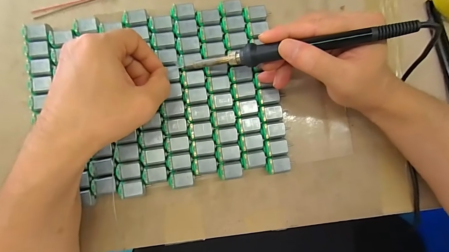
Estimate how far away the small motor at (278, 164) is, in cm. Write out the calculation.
Edges: (265, 166), (290, 163)
Real size ≈ 2.9 cm
Apparent size = sqrt((290 - 265)^2 + (166 - 163)^2) = 25 px
Focal length ≈ 250 px
Depth = focal length * real size / apparent size = 250 * 2.9 / 25 = 29.0 cm
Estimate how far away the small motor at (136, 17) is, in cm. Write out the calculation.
Edges: (122, 19), (147, 17)
Real size ≈ 2.9 cm
Apparent size = sqrt((147 - 122)^2 + (19 - 17)^2) = 25 px
Depth = focal length * real size / apparent size = 250 * 2.9 / 25 = 29.0 cm
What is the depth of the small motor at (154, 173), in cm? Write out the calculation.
Edges: (142, 176), (167, 173)
Real size ≈ 2.8 cm
Apparent size = sqrt((167 - 142)^2 + (176 - 173)^2) = 25 px
Depth = focal length * real size / apparent size = 250 * 2.8 / 25 = 28.0 cm
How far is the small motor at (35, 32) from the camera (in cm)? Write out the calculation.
Edges: (21, 31), (51, 29)
Real size ≈ 3.3 cm
Apparent size = sqrt((51 - 21)^2 + (31 - 29)^2) = 30 px
Depth = focal length * real size / apparent size = 250 * 3.3 / 30 = 27.5 cm
